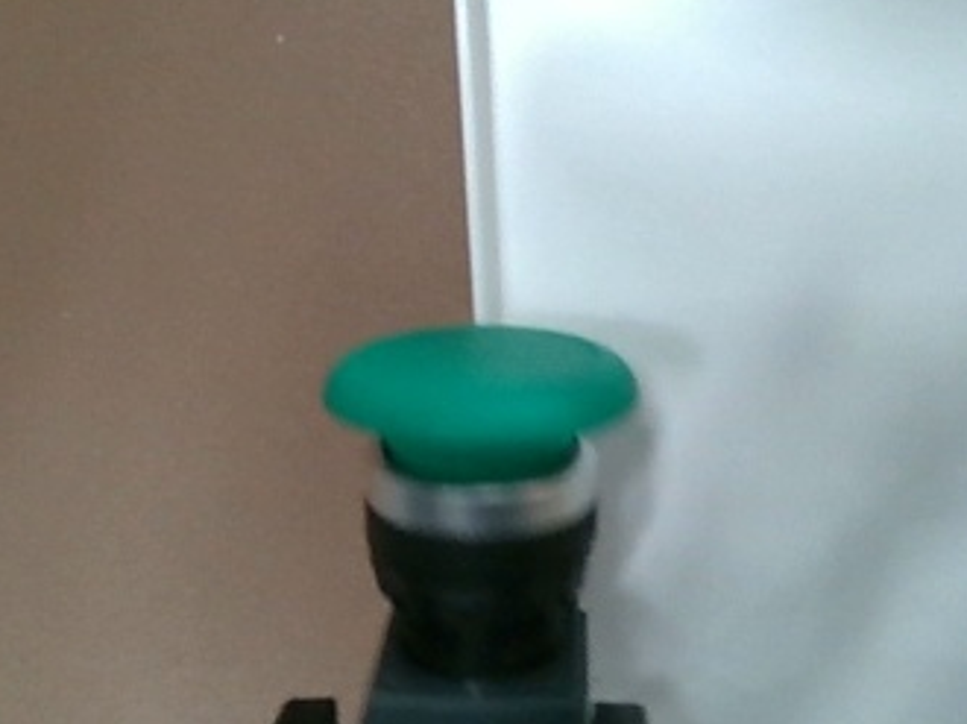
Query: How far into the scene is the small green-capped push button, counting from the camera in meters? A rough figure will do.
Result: Approx. 0.13 meters
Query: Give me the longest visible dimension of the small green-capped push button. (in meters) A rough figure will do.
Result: Approx. 0.04 meters
